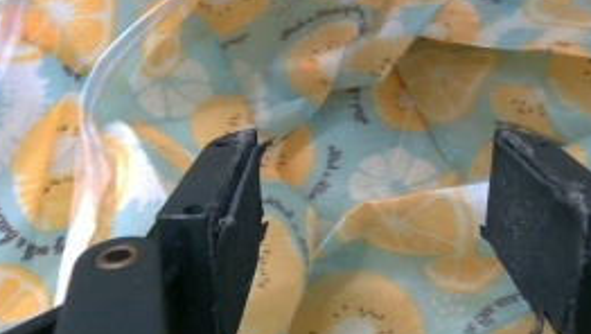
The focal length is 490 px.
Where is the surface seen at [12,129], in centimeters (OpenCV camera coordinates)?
(-8.4, -1.1, 15.2)

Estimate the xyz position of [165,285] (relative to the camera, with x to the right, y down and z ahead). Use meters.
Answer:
(-0.018, 0.016, 0.072)

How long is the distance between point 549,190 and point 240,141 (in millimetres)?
57

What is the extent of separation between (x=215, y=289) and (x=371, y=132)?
6.43 inches

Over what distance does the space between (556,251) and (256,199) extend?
53 mm

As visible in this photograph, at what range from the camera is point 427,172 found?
0.214 meters

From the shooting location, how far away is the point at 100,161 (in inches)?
5.77

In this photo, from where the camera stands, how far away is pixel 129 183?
141mm

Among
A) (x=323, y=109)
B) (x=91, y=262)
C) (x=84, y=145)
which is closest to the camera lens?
(x=91, y=262)

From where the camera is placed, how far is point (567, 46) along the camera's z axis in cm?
15.3

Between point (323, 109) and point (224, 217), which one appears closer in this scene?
point (224, 217)

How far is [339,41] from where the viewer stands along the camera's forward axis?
18.1cm

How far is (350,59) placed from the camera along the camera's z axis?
0.588 feet

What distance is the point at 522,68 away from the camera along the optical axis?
177mm

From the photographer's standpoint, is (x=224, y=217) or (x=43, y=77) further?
(x=43, y=77)

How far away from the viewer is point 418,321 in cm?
17.7

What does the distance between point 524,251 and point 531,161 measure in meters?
0.016

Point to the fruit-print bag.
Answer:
(366, 199)
